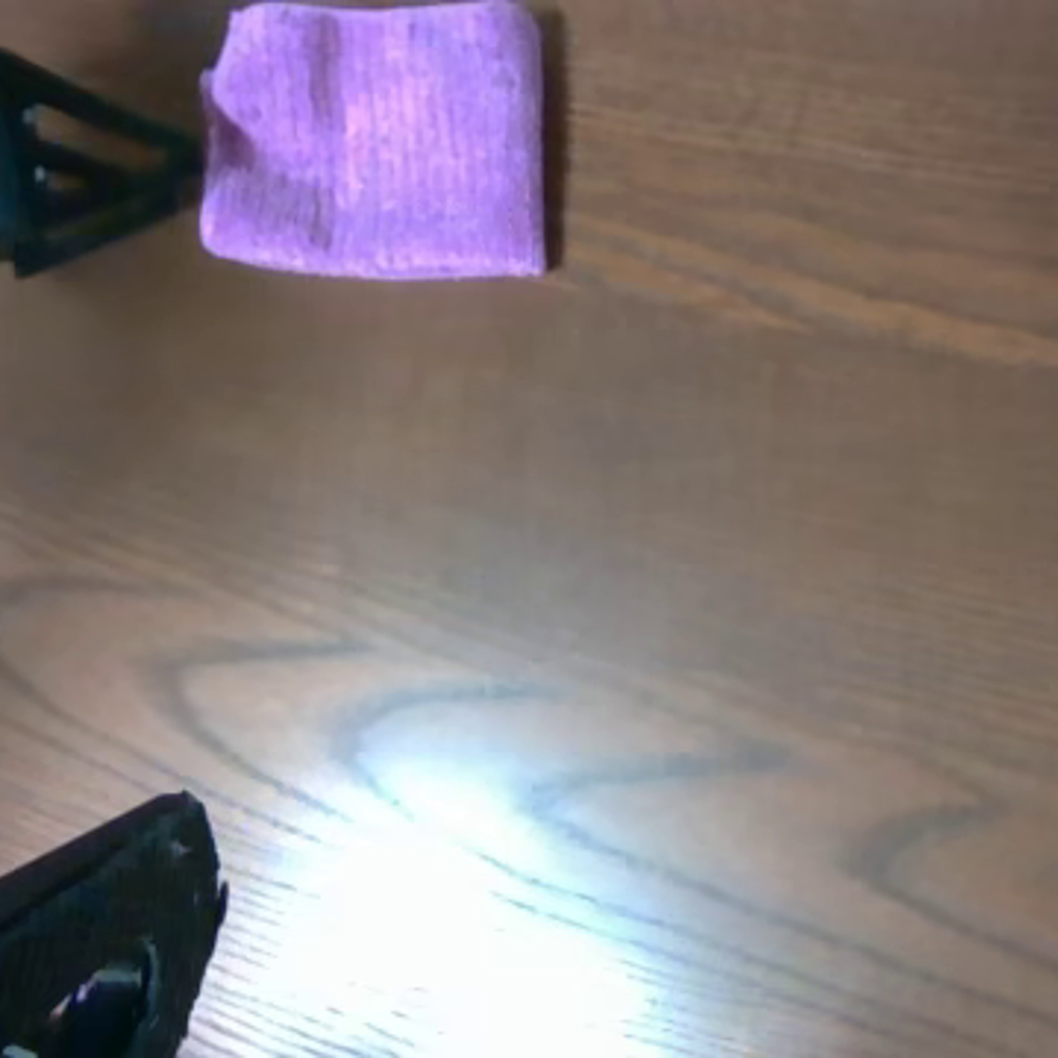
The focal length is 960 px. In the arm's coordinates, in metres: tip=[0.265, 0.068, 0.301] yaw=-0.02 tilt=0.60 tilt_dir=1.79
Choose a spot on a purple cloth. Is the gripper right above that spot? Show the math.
Purple cloth: at (368, 104)
Where the gripper would land: (784, 723)
Offset right in the image ≈ -0.178 m
Offset up in the image ≈ 0.267 m
Image right, in the arm's axes = (cos(yaw), sin(yaw)) = (cos(-0.02), sin(-0.02)) = (1.000, -0.020)
Image up, in the arm's axes = (-sin(yaw), cos(yaw)) = (0.020, 1.000)
Move = offset right × image right + offset up × image up = -0.178 × (1.000, -0.020) + 0.267 × (0.020, 1.000) = (-0.173, 0.271) m
New position = tip + move = (0.265, 0.068) + (-0.173, 0.271) = (0.092, 0.339) m
Distance to move = √((-0.173)² + 0.271²) = 0.322 m
Lined up (within 0.02 m)? 0.322 ≥ 0.02, so no
